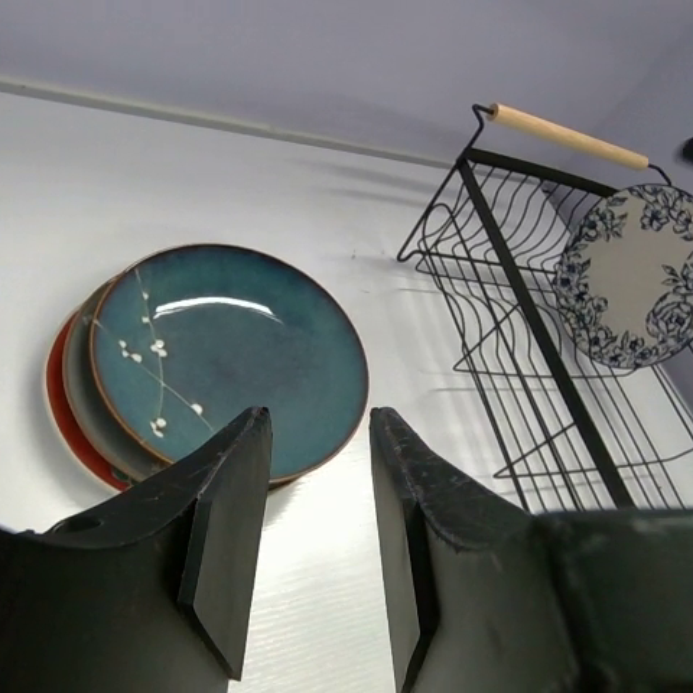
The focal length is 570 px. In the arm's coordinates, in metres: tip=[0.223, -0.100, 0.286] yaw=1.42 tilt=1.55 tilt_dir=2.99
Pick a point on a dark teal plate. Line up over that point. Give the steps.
Dark teal plate: at (207, 332)
Spot straight below the gripper: (148, 627)
Error right in the image ≈ -0.002 m
Error up in the image ≈ 0.211 m
Image right, in the arm's axes = (cos(yaw), sin(yaw)) = (cos(1.42), sin(1.42)) = (0.150, 0.989)
Image up, in the arm's axes = (-sin(yaw), cos(yaw)) = (-0.989, 0.150)
Move = error right · image right + error up · image up = -0.002 · (0.150, 0.989) + 0.211 · (-0.989, 0.150) = (-0.209, 0.030) m
New position = tip + move = (0.223, -0.100) + (-0.209, 0.030) = (0.014, -0.070) m
Distance to move = √((-0.209)² + 0.030²) = 0.211 m
Lined up to begin with (within 0.02 m)? 0.211 ≥ 0.02, so no
